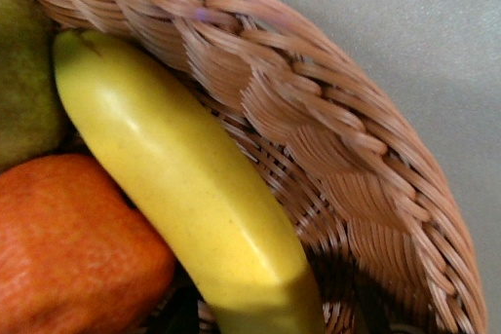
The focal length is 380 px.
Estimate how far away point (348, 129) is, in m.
0.092
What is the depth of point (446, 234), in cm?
10.0
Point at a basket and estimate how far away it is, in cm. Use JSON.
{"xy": [362, 190], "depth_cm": 12.1}
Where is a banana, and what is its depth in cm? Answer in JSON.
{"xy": [160, 144], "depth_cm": 11.7}
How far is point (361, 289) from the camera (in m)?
0.149
